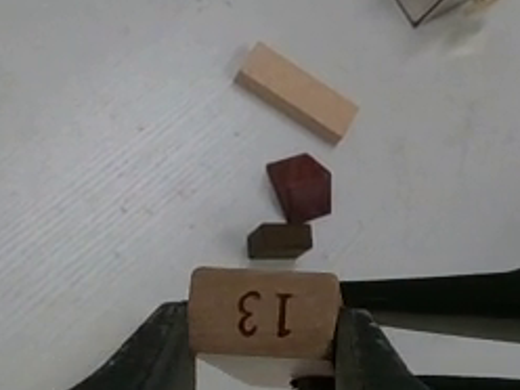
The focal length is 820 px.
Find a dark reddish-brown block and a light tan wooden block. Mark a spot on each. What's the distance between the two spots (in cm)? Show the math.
Dark reddish-brown block: pixel (300, 181), depth ~ 48.1 cm
Light tan wooden block: pixel (269, 74), depth ~ 49.6 cm
Gap across the image ~ 6.8 cm
Depth gap = 49.6 - 48.1 = 1.5 cm
Total distance = sqrt(gap across the image**2 + depth gap**2) = sqrt(6.8**2 + 1.5**2) = 7.0 cm
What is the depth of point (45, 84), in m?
0.461
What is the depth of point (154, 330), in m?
0.128
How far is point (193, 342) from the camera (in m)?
0.139
